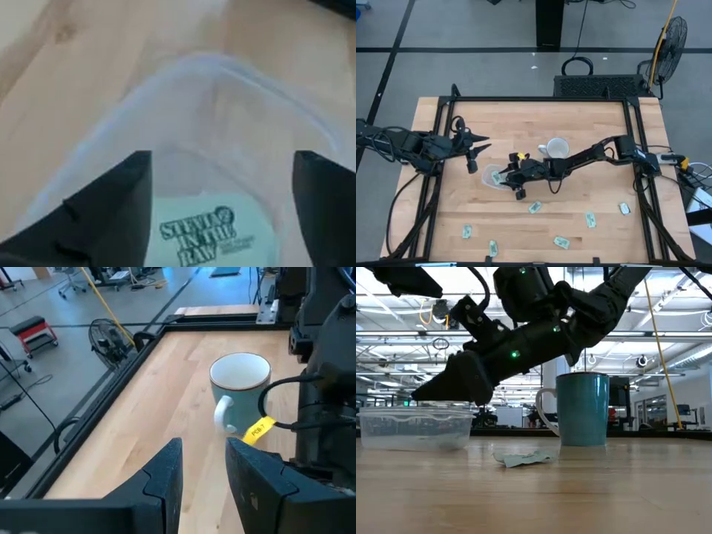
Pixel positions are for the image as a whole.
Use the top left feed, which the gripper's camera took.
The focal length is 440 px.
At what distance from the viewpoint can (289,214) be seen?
0.201 meters

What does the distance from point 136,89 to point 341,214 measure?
149 millimetres

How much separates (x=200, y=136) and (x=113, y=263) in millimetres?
144

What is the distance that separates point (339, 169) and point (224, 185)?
0.107m

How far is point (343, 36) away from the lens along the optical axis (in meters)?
0.326

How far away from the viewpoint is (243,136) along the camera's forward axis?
0.222 metres

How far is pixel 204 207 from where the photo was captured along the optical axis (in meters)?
0.183

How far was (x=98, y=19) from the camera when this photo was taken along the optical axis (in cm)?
23.9

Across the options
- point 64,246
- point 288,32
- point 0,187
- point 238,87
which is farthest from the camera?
point 288,32

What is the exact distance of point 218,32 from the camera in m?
0.271

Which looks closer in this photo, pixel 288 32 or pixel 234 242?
pixel 234 242

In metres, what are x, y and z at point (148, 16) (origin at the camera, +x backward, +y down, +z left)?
(-0.256, -0.070, 0.018)

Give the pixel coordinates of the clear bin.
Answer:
(210, 91)

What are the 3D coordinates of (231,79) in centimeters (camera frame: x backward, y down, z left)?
(-24.6, -3.1, -3.1)

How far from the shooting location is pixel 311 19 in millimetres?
326

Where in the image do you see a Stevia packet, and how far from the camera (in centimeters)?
(210, 236), 17.5 centimeters

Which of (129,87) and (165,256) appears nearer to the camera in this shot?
(165,256)

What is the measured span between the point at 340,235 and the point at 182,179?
0.114 m

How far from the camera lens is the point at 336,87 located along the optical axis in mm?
279
